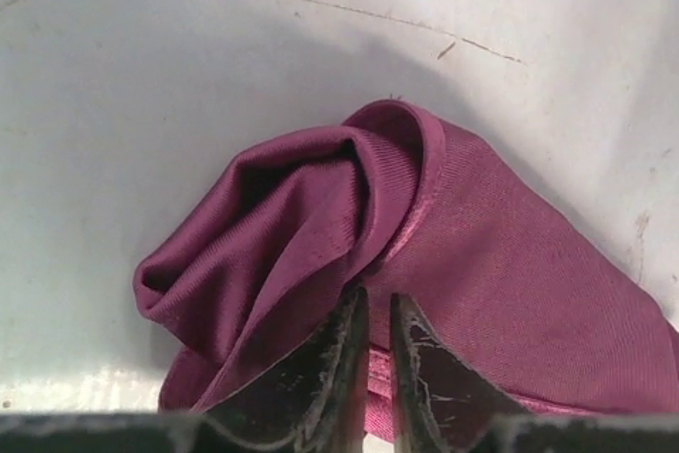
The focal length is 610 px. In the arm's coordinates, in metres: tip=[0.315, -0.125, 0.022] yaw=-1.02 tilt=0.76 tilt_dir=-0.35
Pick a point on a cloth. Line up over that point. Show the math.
Cloth: at (381, 200)
Going straight down, the gripper lands at: (338, 281)
Error right in the image ≈ -0.002 m
Error up in the image ≈ 0.031 m
Image right, in the arm's axes = (cos(yaw), sin(yaw)) = (cos(-1.02), sin(-1.02)) = (0.523, -0.852)
Image up, in the arm's axes = (-sin(yaw), cos(yaw)) = (0.852, 0.523)
Move = error right * image right + error up * image up = -0.002 * (0.523, -0.852) + 0.031 * (0.852, 0.523) = (0.025, 0.018) m
Target = tip + move = (0.315, -0.125) + (0.025, 0.018) = (0.340, -0.107) m
Length of the move = sqrt(0.025^2 + 0.018^2) = 0.031 m
Lined up to begin with (within 0.02 m)? 0.031 >= 0.02, so no
